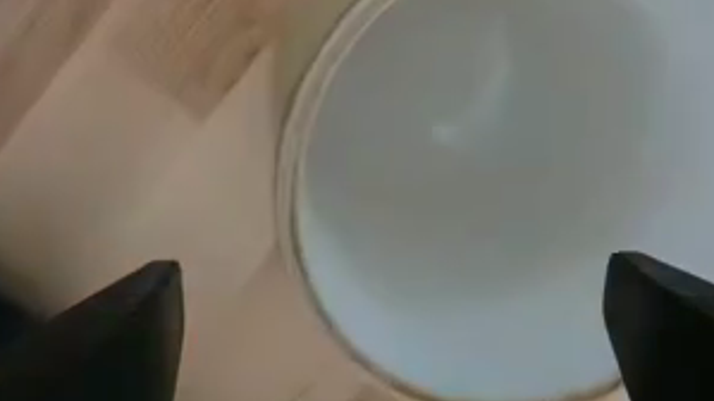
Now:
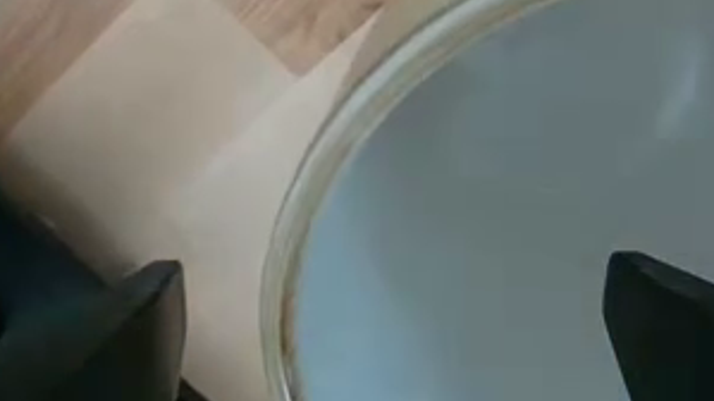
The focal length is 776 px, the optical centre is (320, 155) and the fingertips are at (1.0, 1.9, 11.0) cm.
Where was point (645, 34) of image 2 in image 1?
[464, 32]
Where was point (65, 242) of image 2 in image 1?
[20, 303]
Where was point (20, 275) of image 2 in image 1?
out of view
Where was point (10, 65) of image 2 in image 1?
out of view
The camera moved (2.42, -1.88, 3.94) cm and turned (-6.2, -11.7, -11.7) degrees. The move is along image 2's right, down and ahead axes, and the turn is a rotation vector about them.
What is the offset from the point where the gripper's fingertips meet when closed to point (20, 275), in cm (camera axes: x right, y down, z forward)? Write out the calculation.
Same point in image 1: out of view, so can't triangulate
Depth by eye ≈ 21.1 cm
Right of the camera = (x - centre x) * depth / focal length = (20 - 320) * 21.1 / 776 = -8.2 cm
Down from the camera = (y - centre y) * depth / focal length = (275 - 155) * 21.1 / 776 = 3.3 cm
From the fingertips = (right, down, depth) - fingertips = (-8.2, 3.3, 21.1) - (1.0, 1.9, 11.0) = (-9.2, 1.4, 10.1) cm
Between the fingers? no
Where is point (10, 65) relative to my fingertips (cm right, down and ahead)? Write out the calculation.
Same point in image 1: out of view, so can't triangulate
Depth by eye ≈ 20.9 cm
Right of the camera = (x - centre x) * depth / focal length = (10 - 320) * 20.9 / 776 = -8.3 cm
Down from the camera = (y - centre y) * depth / focal length = (65 - 155) * 20.9 / 776 = -2.4 cm
From the fingertips = (right, down, depth) - fingertips = (-8.3, -2.4, 20.9) - (1.0, 1.9, 11.0) = (-9.3, -4.3, 9.9) cm
Between the fingers? no
